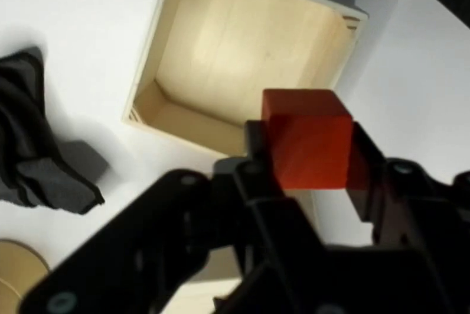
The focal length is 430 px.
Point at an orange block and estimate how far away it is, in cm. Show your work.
Pixel: (309, 148)
Endpoints: (267, 139), (359, 139)
Apparent size = 359 - 267 = 92 px
Real size ≈ 3.2 cm
Distance = focal length × real size / apparent size = 430 × 3.2 / 92 = 15.0 cm
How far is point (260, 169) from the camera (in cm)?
12.8
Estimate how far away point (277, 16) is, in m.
0.34
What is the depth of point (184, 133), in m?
0.33
